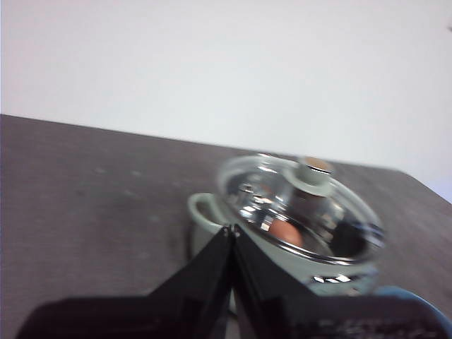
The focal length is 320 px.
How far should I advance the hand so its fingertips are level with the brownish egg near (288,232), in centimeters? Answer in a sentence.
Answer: The approach-axis offset between the TCP and the brownish egg near (288,232) is 29.2 centimeters.
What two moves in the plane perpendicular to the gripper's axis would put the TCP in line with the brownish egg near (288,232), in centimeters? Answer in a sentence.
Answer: The in-plane displacement from the gripper axis to the brownish egg near (288,232) amounts to 8.1 centimeters right and 17.3 centimeters down.
